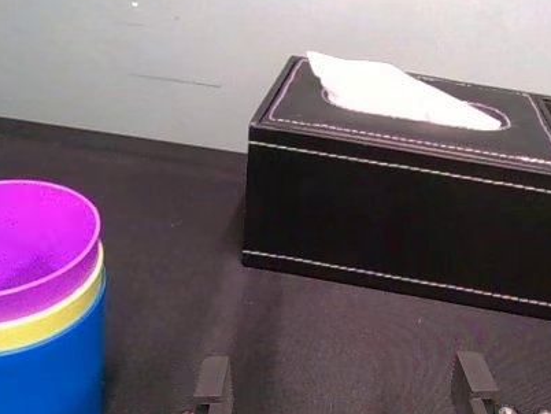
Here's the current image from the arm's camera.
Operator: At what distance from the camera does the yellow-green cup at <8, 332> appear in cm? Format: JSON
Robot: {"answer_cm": 16}
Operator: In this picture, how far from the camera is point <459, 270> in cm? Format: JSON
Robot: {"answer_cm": 31}
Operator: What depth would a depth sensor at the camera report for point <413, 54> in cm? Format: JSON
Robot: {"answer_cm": 64}
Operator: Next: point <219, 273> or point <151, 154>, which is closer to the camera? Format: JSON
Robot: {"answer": "point <219, 273>"}
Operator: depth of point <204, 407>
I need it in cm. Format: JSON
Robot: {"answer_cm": 16}
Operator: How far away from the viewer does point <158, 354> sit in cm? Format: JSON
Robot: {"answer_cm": 27}
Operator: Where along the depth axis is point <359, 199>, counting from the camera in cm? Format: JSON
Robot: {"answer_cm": 29}
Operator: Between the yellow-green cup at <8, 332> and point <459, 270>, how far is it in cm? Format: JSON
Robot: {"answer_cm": 24}
